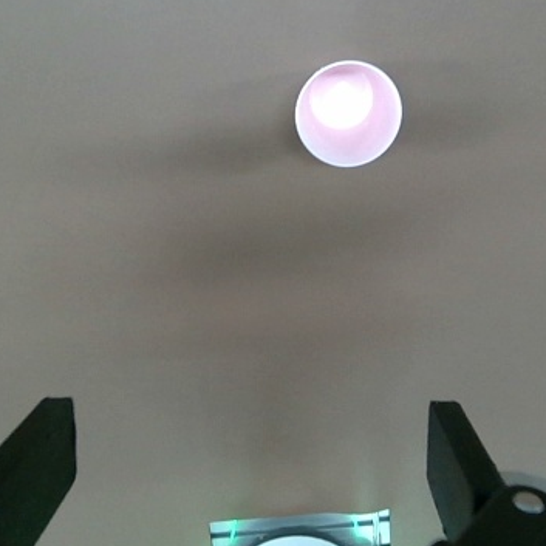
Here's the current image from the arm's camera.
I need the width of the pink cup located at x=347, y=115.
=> ~8.8 cm
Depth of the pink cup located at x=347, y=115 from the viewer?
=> ~50.9 cm
